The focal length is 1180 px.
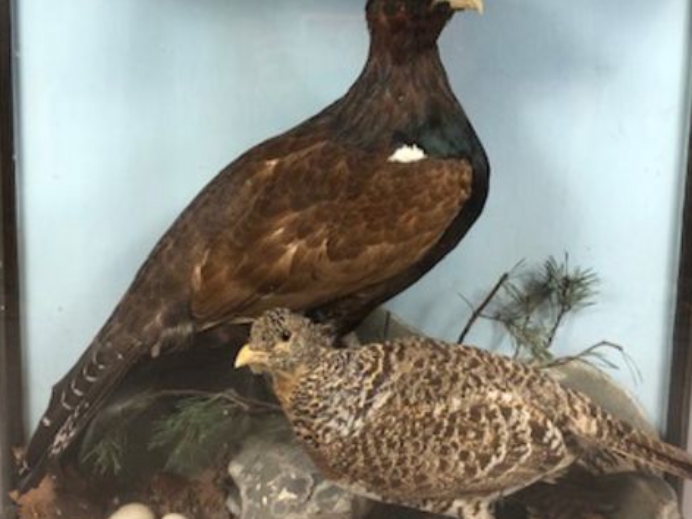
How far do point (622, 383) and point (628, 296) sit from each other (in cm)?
11

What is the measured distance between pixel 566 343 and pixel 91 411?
1.90 feet

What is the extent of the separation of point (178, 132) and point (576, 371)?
555mm

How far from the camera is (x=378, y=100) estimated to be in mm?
1331

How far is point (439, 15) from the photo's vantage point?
1.31 meters

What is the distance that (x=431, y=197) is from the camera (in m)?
1.34

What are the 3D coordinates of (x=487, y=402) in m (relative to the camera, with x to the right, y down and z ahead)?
(0.16, 0.17, 1.37)

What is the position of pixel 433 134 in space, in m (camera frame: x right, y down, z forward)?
(0.10, -0.14, 1.33)

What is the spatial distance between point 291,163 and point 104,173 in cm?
22

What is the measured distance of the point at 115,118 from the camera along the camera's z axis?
4.47ft

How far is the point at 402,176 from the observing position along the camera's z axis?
1327 millimetres

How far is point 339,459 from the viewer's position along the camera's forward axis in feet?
4.50

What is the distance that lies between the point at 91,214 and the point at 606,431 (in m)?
0.66

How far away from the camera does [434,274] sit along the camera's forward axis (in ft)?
4.61

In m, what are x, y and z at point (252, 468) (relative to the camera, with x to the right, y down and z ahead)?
(-0.11, 0.25, 1.44)

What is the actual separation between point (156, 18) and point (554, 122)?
47 centimetres

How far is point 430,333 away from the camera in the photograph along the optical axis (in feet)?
4.66

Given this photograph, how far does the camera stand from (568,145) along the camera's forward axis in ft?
4.51
